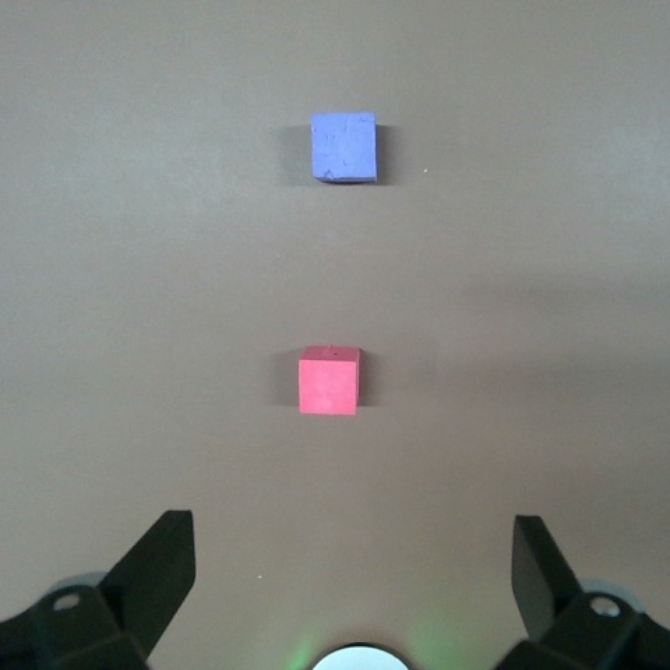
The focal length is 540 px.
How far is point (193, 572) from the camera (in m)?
0.16
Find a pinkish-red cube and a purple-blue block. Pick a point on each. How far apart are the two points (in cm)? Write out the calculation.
Pinkish-red cube: at (330, 369), depth ~ 56.2 cm
Purple-blue block: at (345, 152), depth ~ 51.6 cm
Gap in the image plane ~ 21.0 cm
Depth gap = 56.2 - 51.6 = 4.6 cm
Total distance = sqrt(gap in the image plane**2 + depth gap**2) = sqrt(21.0**2 + 4.6**2) = 21.5 cm
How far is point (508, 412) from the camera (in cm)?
63.4
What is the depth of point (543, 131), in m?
0.57
